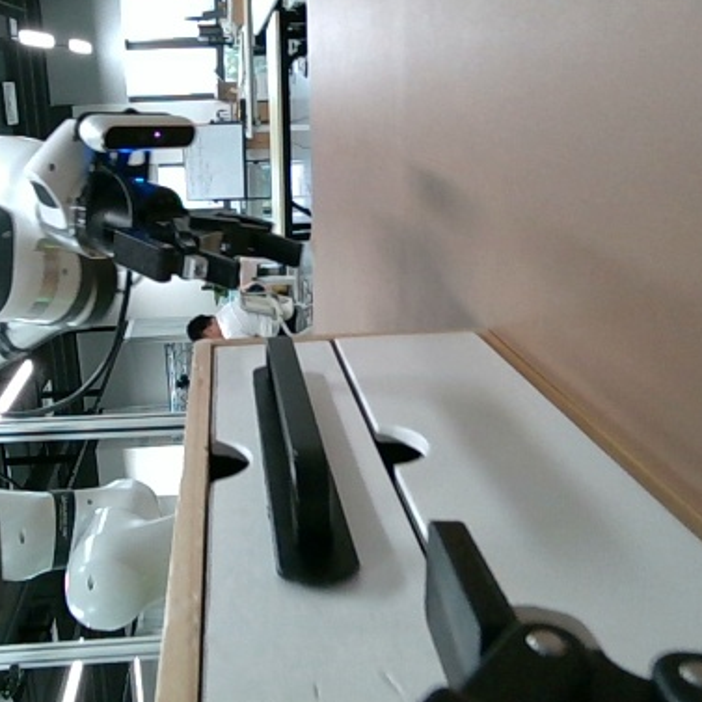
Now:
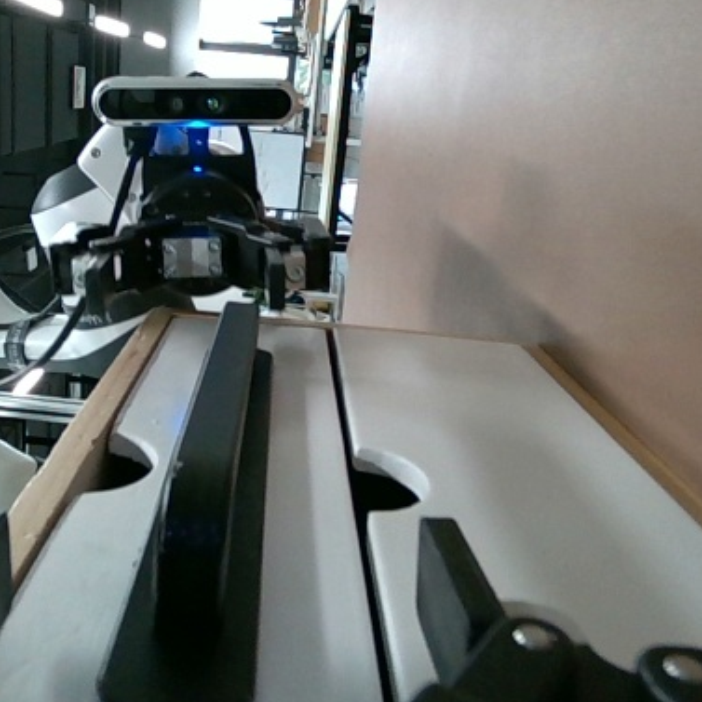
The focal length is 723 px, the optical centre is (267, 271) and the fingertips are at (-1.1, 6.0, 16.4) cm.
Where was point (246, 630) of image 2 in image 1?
[345, 537]
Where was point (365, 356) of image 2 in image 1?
[364, 358]
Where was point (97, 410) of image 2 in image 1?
[198, 427]
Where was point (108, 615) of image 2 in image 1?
[266, 543]
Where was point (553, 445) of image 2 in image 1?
[504, 406]
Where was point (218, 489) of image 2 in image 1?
[321, 463]
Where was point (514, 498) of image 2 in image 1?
[483, 445]
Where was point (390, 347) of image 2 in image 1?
[379, 348]
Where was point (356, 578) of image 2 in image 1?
[396, 504]
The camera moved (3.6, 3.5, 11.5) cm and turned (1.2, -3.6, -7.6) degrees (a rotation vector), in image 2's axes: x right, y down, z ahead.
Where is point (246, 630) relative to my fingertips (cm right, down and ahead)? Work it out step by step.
In image 1: (345, 537)
Lens distortion: small
With the camera's turn undone = (345, 537) rotated by (-1.2, 3.6, 7.6) degrees = (354, 567)
Parallax in x = 354 - 246 = 108 px
Pixels from centre = 354 - 267 = 87 px
Depth = (focal length × move right - pixels from centre × move ahead) / parallax = (723 × 3.6 - 87 × 11.5) / 108 = (2602.8 - 1000.5) / 108 = 1602.3 / 108 = 14.8 cm
Right of the camera = (x - centre x) × depth / focal length = (246 - 267) × 14.8 / 723 = -0.4 cm
Down from the camera = (y - centre y) × depth / focal length = (630 - 271) × 14.8 / 723 = 7.3 cm
From the fingertips = (right, down, depth) - fingertips = (-0.4, 7.3, 14.8) - (-1.1, 6.0, 16.4) = (0.7, 1.3, -1.6) cm
Between the fingers? maybe
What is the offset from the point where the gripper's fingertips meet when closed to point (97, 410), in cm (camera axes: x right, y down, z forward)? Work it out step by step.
In image 1: (198, 427)
Lens distortion: small
With the camera's turn undone = (198, 427) rotated by (-1.2, 3.6, 7.6) degrees = (222, 435)
Parallax in x = 222 - 97 = 125 px
Pixels from centre = 222 - 267 = -45 px
Depth = (focal length × move right - pixels from centre × move ahead) / parallax = (723 × 3.6 - (-45) × 11.5) / 125 = (2602.8 - (-517.5)) / 125 = 3120.3 / 125 = 25.0 cm
Right of the camera = (x - centre x) × depth / focal length = (97 - 267) × 25.0 / 723 = -5.9 cm
Down from the camera = (y - centre y) × depth / focal length = (410 - 271) × 25.0 / 723 = 4.8 cm
From the fingertips = (right, down, depth) - fingertips = (-5.9, 4.8, 25.0) - (-1.1, 6.0, 16.4) = (-4.8, -1.2, 8.6) cm
Between the fingers? no
